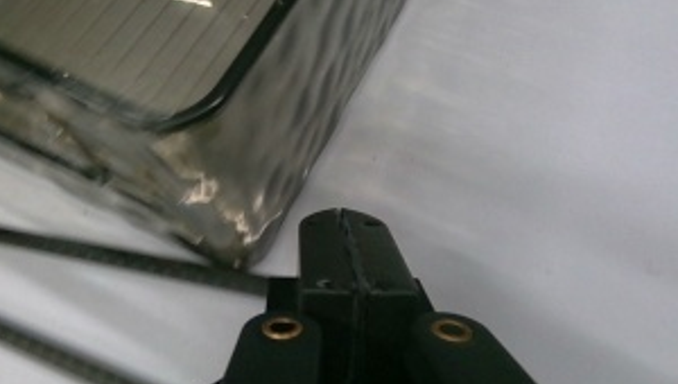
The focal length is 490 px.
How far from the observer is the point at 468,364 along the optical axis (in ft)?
0.201

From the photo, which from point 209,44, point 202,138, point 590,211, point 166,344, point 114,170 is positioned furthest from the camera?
point 209,44

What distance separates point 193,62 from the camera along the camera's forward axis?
0.567 ft

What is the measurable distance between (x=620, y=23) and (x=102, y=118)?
0.181 metres

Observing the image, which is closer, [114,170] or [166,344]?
[114,170]

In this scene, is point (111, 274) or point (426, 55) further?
point (426, 55)

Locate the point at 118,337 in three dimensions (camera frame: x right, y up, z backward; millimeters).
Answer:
(-62, -41, -130)

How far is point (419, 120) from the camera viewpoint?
168 millimetres

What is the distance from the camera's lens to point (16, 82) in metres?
0.086

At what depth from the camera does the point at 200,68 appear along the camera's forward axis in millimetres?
172

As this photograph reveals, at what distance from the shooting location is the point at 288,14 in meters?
0.087

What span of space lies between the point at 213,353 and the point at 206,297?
1.6cm

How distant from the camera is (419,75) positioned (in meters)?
0.176

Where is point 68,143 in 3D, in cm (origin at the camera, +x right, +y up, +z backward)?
(-6.0, 1.1, -10.3)

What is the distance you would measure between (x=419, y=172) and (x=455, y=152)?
0.014m

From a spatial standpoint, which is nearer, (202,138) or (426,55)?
(202,138)

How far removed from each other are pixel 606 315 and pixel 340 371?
100 mm

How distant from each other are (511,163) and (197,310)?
10.6 cm

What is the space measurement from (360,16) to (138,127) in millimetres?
80

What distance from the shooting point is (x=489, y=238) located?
15.0cm

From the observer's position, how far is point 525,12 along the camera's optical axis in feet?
0.621

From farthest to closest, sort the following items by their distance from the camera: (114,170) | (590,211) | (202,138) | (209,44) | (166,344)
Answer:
(209,44) > (590,211) > (166,344) > (114,170) > (202,138)

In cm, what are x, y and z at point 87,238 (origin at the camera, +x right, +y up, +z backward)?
(-7.7, -1.4, -14.3)
